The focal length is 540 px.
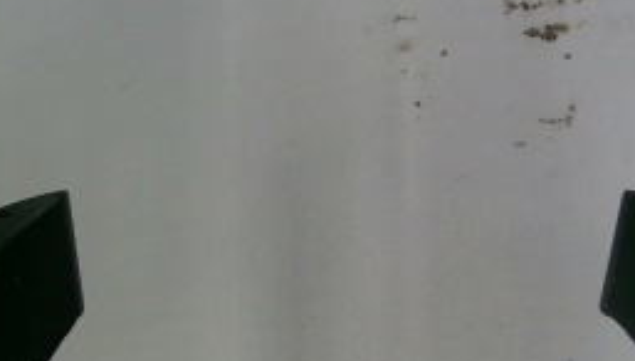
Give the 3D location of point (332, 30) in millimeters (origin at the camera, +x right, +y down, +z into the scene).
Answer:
(5, -56, 201)

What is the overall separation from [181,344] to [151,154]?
7.2 centimetres

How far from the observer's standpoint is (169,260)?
0.654 ft

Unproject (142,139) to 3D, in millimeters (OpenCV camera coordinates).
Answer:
(-66, -15, 198)

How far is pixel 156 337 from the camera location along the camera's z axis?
0.654 feet

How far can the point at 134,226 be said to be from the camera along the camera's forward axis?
0.199 meters

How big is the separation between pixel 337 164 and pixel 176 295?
7.8 centimetres

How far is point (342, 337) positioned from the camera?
0.203 metres

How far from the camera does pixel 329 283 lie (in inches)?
7.97

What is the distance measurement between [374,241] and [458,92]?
64 mm

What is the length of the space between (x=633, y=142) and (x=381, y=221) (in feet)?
0.328

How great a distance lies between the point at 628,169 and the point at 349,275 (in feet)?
0.370

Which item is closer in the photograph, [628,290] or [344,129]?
[628,290]

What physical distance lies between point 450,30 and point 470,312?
106 millimetres

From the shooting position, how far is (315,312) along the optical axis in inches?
7.97

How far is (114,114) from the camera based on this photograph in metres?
0.198

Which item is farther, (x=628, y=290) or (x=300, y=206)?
(x=300, y=206)

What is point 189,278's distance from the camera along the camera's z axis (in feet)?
0.655

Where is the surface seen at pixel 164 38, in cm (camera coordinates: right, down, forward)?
(-5.8, -5.3, 19.8)

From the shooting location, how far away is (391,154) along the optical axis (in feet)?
0.667

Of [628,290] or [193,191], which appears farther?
[193,191]
